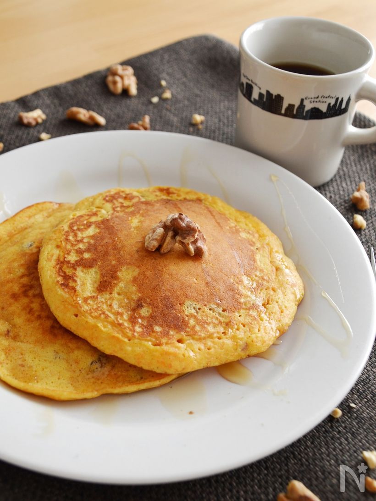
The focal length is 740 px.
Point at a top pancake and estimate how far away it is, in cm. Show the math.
Position in the image: (169, 283)
Endpoints: (39, 261), (297, 303)
Apparent size = √((297 - 39)² + (303 - 261)²) = 261 px
Real size ≈ 12.0 cm
Distance = focal length · real size / apparent size = 740 · 12.0 / 261 = 34.0 cm
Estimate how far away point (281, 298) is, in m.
0.35
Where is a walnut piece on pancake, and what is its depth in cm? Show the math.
Position in the image: (177, 235)
Endpoints: (148, 233), (205, 238)
Apparent size = √((205 - 148)² + (238 - 233)²) = 57 px
Real size ≈ 2.7 cm
Distance = focal length · real size / apparent size = 740 · 2.7 / 57 = 35.1 cm
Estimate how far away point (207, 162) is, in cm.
41.0
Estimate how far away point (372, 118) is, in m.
0.49
